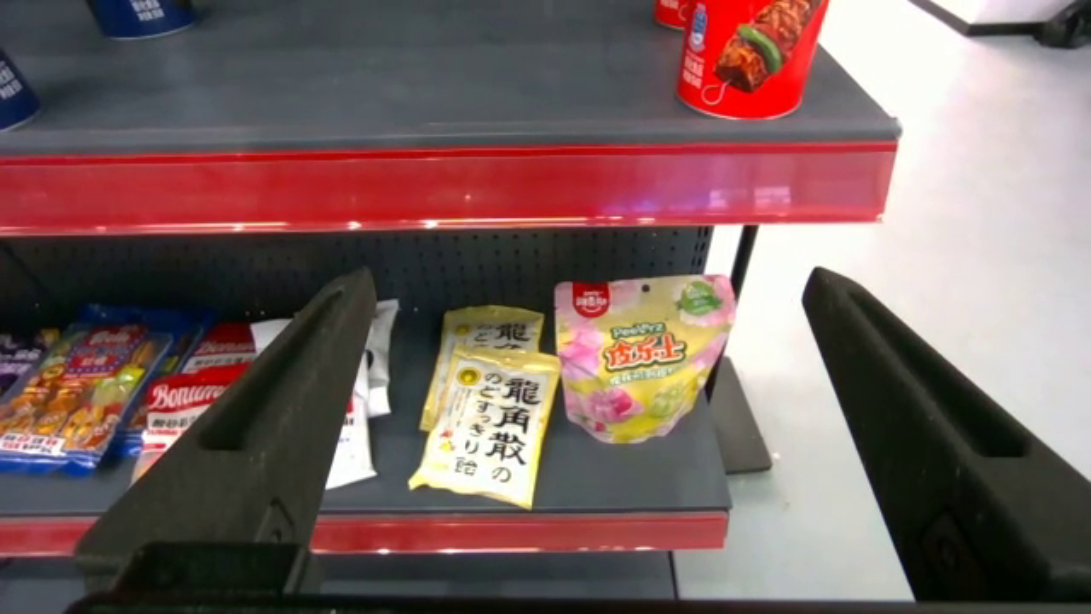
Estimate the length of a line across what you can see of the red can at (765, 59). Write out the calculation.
Physical span ≈ 6.1 cm
Endpoints: (682, 59), (812, 59)
Span in pixels = 812 - 682 = 130 px
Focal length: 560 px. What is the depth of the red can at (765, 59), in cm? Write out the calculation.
Distance = focal length * physical span / span in pixels = 560 * 6.1 / 130 = 26.3 cm
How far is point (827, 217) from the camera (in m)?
0.289
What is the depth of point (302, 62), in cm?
36.6
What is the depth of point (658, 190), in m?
0.280
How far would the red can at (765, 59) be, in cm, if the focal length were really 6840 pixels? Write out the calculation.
Distance = focal length * physical span / span in pixels = 6840 * 6.1 / 130 = 321.0 cm
